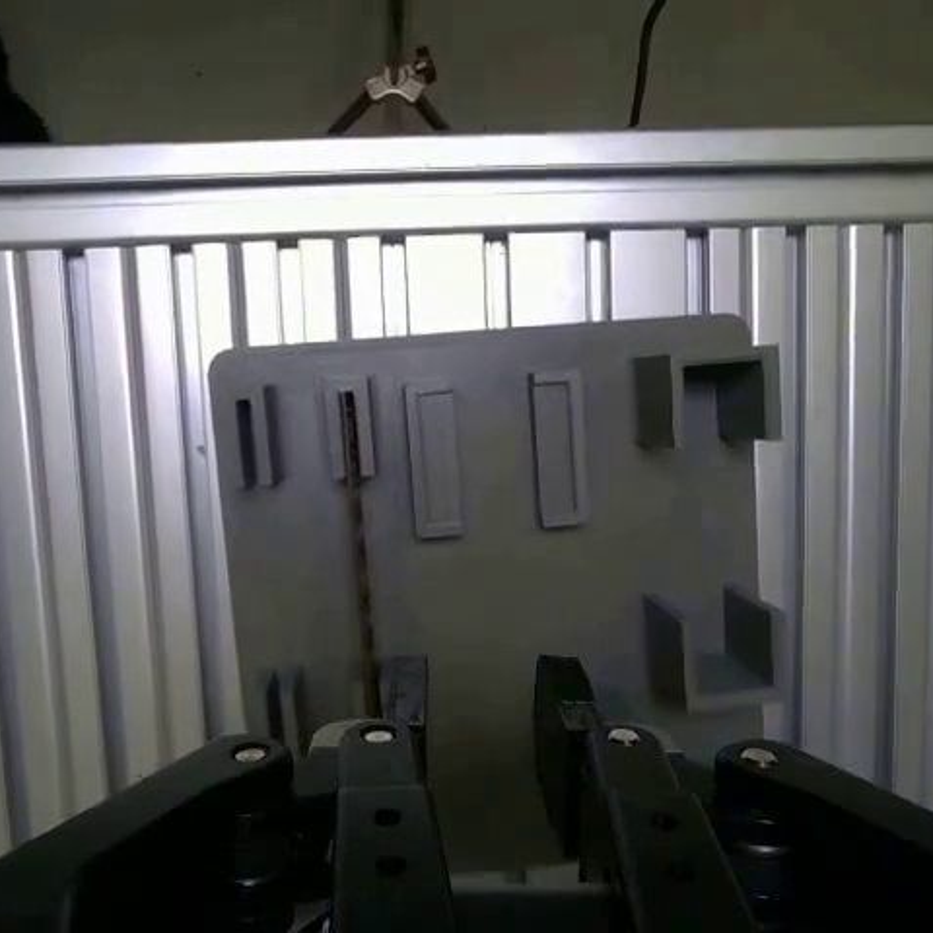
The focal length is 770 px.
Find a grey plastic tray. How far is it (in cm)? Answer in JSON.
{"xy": [558, 490], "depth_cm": 28.7}
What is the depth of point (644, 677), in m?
0.303
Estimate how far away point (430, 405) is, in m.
0.283
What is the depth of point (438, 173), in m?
0.289
